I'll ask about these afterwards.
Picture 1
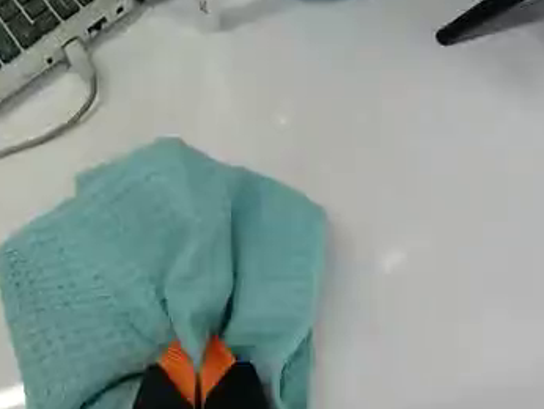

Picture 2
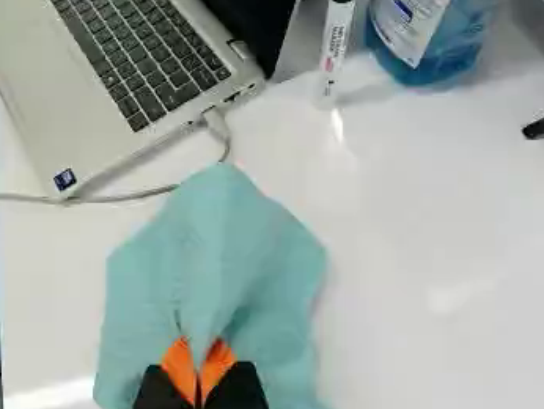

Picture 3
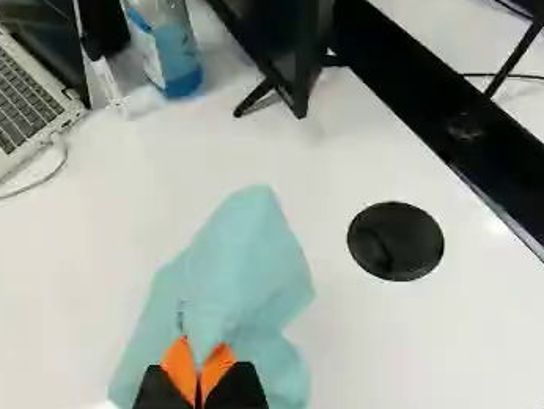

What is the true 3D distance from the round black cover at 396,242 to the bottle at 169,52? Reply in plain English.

They're about 34.1 centimeters apart.

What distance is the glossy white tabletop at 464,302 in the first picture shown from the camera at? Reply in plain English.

It's 21.6 centimeters away.

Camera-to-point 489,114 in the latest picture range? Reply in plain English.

About 50.6 centimeters.

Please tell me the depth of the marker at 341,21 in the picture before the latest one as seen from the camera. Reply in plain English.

Depth: 29.7 centimeters.

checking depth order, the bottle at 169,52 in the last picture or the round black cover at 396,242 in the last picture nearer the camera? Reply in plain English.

The round black cover, I think.

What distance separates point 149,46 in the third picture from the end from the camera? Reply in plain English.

Approximately 29.0 centimeters.

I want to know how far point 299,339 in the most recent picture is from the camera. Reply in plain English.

Roughly 35.9 centimeters from the viewpoint.

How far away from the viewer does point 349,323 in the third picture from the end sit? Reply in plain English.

About 20.9 centimeters.

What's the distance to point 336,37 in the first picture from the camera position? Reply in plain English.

29.1 centimeters or so.

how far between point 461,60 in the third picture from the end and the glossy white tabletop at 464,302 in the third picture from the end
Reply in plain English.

Somewhere around 15.4 centimeters.

